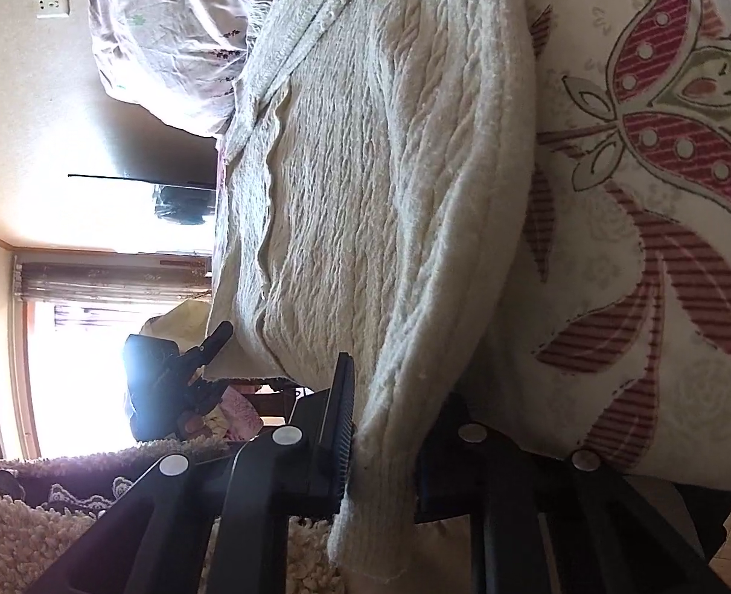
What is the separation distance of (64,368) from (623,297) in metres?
4.216

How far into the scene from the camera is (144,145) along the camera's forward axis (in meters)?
0.888

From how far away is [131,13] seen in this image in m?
0.329

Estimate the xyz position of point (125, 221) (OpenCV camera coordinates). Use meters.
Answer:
(-1.890, -0.551, 2.441)

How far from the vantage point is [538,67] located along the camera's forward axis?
74 millimetres

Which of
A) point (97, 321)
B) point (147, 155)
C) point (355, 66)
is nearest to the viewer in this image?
point (355, 66)

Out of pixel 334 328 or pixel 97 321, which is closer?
pixel 334 328

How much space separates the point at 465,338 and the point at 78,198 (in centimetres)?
293.4

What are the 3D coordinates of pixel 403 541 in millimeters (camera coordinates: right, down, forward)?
(10, 66, 84)

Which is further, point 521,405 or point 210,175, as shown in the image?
point 210,175

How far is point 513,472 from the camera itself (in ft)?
0.218

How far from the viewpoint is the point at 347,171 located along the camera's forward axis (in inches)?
6.44

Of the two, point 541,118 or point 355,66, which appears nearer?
point 541,118

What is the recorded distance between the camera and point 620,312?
6.2 centimetres

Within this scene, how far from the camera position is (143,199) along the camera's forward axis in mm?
2213

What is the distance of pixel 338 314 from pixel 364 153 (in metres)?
0.072

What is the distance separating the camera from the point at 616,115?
0.191 ft

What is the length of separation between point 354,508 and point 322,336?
10.9 cm

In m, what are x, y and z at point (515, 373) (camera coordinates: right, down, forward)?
(0.037, 0.020, 0.086)

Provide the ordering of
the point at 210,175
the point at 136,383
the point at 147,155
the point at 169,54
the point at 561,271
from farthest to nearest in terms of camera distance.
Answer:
the point at 210,175, the point at 147,155, the point at 169,54, the point at 136,383, the point at 561,271

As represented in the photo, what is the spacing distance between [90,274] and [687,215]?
4.071 meters

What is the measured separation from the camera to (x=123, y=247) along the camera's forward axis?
9.181 feet

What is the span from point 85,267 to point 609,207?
160.11 inches
